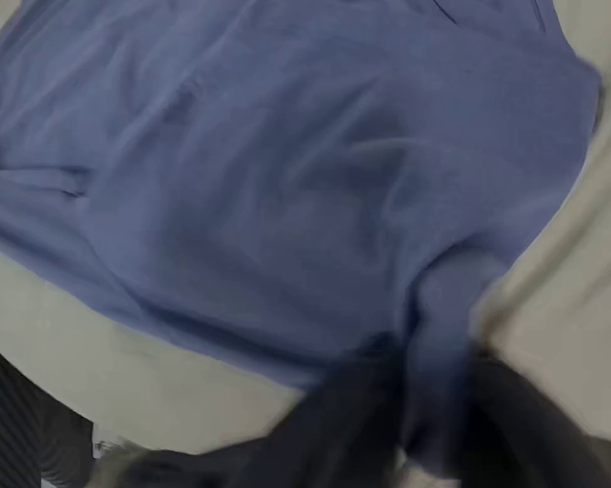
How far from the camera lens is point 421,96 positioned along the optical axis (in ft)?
0.422

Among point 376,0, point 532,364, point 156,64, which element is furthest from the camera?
point 156,64

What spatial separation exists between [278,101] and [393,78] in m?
0.052

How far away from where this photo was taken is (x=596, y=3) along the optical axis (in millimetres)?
113

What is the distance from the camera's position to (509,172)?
113 mm

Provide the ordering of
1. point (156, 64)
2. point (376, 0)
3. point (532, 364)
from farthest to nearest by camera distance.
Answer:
1. point (156, 64)
2. point (376, 0)
3. point (532, 364)

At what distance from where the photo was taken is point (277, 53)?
0.155 meters

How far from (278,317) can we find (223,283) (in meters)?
0.027

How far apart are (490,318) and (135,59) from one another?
235 mm

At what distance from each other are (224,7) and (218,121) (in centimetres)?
7.6

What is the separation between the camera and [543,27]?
122 mm

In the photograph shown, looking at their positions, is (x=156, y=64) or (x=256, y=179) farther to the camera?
(x=156, y=64)

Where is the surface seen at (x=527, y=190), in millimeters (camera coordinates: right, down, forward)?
(80, -18, 110)

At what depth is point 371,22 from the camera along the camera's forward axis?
144mm

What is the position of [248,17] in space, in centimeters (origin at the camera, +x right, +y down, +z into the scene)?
(-3.8, -11.5, 16.3)

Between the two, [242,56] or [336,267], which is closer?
[336,267]

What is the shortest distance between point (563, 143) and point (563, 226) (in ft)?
0.111

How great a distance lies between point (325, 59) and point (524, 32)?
97 mm

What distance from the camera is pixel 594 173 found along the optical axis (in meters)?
0.106

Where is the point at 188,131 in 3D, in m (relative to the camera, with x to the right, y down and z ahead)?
(-0.060, -0.052, 0.167)

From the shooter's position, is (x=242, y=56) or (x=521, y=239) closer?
(x=521, y=239)

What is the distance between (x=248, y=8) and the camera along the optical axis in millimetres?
165

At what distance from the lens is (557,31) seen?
119 millimetres
